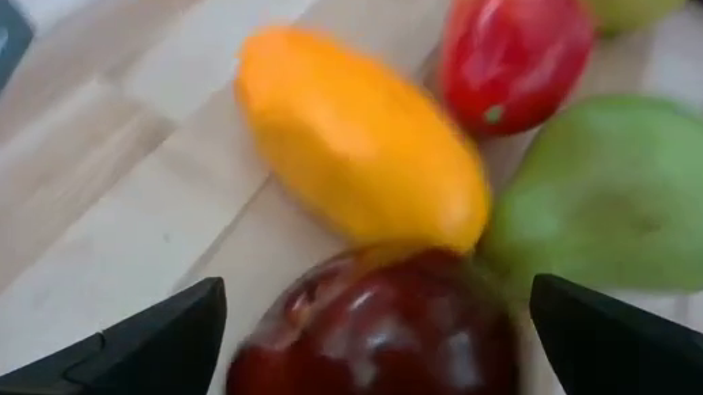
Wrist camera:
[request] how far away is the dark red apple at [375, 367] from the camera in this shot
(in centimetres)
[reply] 8.4 centimetres.
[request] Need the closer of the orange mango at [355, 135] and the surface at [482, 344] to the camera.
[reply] The surface at [482, 344].
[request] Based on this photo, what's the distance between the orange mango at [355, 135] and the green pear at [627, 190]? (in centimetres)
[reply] 8.3 centimetres.
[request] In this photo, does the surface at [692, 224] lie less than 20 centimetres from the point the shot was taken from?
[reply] Yes.
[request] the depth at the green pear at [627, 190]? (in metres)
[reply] 0.133 metres.
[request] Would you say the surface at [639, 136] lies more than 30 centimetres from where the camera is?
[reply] No.
